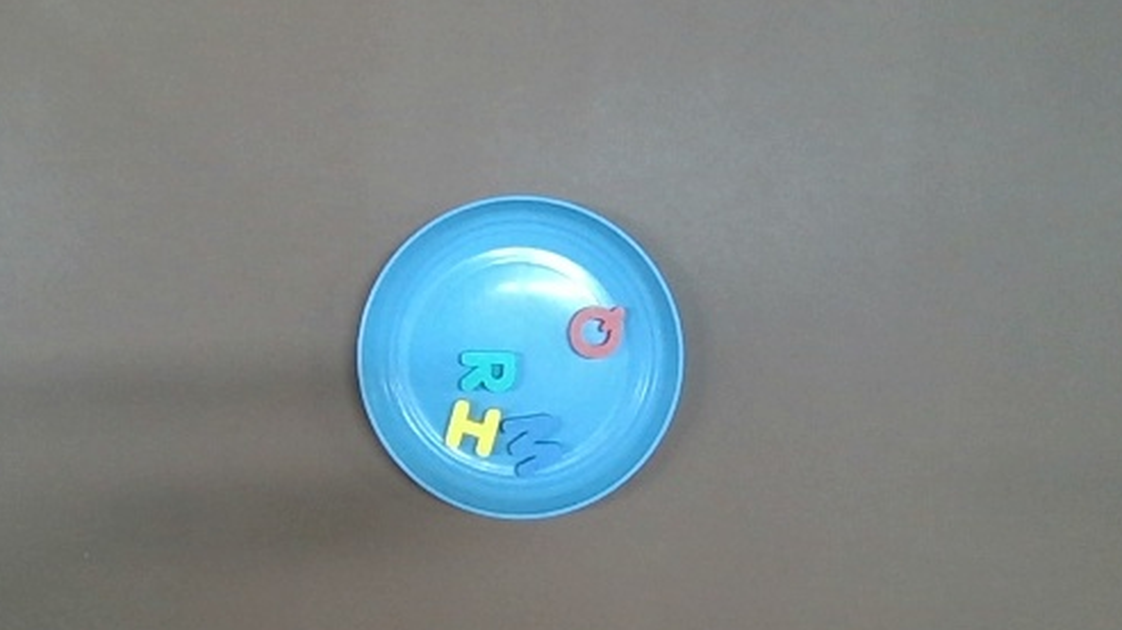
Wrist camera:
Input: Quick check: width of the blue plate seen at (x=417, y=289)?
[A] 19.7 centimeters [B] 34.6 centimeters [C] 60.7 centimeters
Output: A
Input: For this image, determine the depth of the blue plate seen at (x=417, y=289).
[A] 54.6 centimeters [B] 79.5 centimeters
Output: A
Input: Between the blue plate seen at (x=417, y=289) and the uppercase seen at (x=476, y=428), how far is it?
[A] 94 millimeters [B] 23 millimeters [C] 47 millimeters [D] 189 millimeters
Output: A
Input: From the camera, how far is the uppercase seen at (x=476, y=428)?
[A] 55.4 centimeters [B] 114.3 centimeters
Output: A
